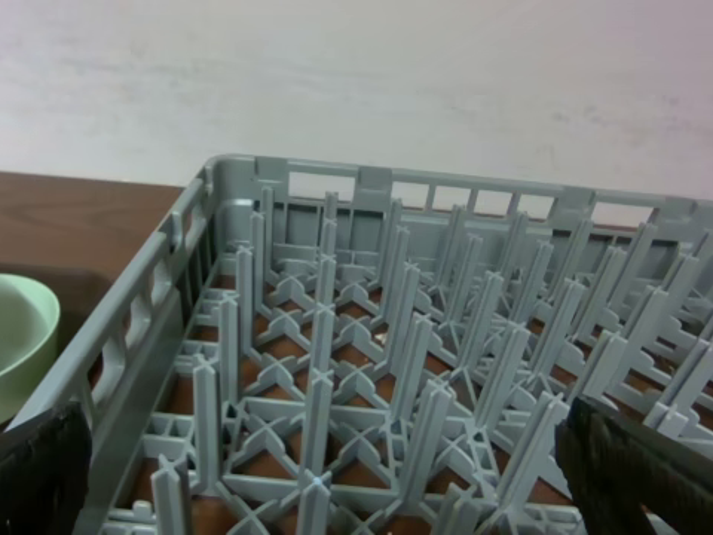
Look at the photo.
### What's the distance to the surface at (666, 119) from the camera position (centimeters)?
58.2 centimeters

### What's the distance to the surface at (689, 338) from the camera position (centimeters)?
41.5 centimeters

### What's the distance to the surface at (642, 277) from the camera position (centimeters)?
49.4 centimeters

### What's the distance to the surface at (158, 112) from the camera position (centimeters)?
55.6 centimeters

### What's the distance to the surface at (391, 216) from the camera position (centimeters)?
44.7 centimeters

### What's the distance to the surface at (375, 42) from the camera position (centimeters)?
53.0 centimeters

